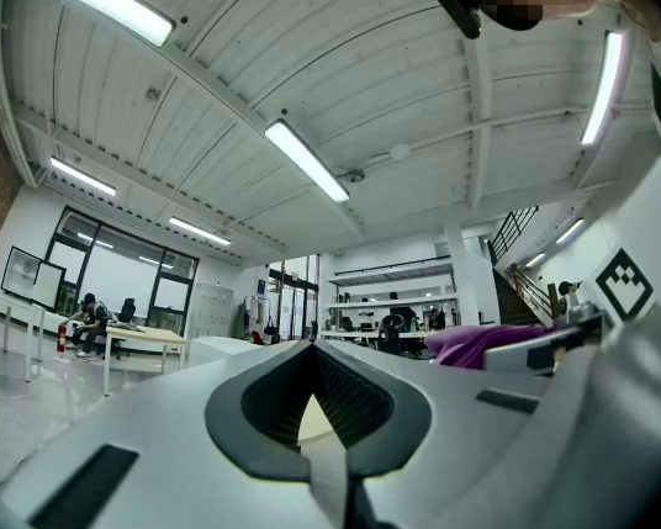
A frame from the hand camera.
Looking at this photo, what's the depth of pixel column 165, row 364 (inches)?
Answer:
102.7 in
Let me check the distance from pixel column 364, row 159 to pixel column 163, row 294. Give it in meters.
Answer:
5.140 m
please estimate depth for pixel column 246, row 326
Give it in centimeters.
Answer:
483.5 cm
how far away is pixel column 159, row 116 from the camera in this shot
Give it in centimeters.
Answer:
111.0 cm
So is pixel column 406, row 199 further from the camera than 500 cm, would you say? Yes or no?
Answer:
no
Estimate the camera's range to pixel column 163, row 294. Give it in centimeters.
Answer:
351.9 cm
